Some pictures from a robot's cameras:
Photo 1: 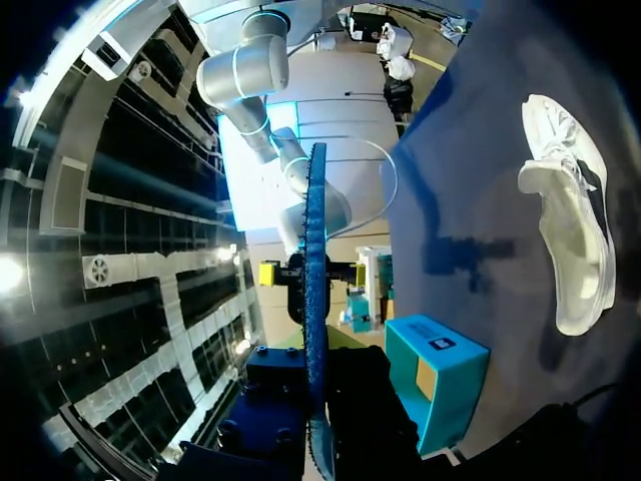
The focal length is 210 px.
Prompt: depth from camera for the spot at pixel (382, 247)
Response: Estimated at 6.3 feet.

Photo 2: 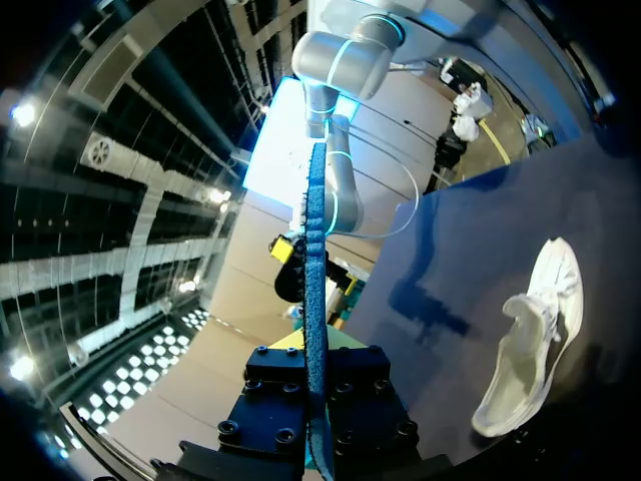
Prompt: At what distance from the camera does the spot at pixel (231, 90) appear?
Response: Somewhere near 12.5 feet.

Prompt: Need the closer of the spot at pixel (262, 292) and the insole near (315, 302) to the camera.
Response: the insole near (315, 302)

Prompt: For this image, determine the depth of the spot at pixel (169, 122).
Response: The camera is 9.6 feet from the spot at pixel (169, 122).

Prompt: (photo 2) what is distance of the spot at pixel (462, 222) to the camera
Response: It's 1.6 feet away.

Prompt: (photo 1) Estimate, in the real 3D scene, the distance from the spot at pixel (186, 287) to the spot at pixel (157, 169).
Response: 9.2 feet or so.

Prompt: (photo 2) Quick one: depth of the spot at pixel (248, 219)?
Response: Close to 7.4 feet.

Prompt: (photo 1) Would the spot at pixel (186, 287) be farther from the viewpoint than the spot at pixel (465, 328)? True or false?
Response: True

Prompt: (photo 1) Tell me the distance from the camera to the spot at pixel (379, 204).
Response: Estimated at 7.1 feet.

